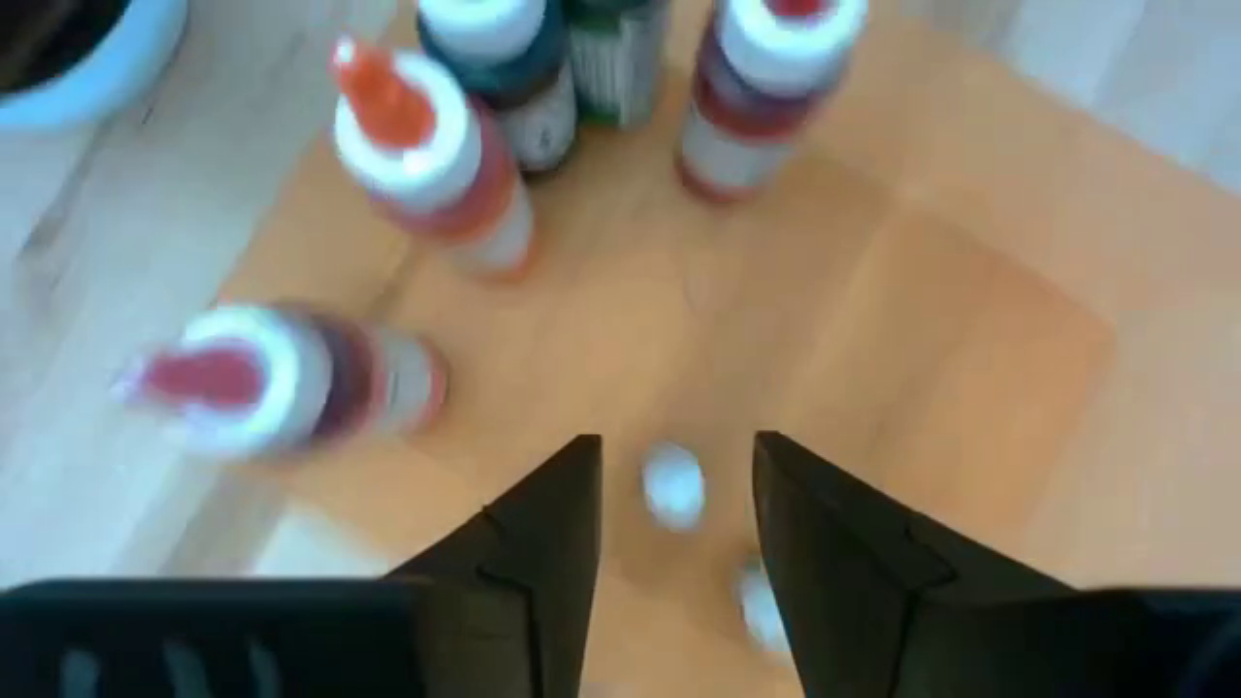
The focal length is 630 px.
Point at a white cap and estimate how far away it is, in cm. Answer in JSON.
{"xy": [786, 51], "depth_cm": 12.5}
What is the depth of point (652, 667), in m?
0.21
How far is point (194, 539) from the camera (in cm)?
21.3
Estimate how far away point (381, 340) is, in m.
0.16
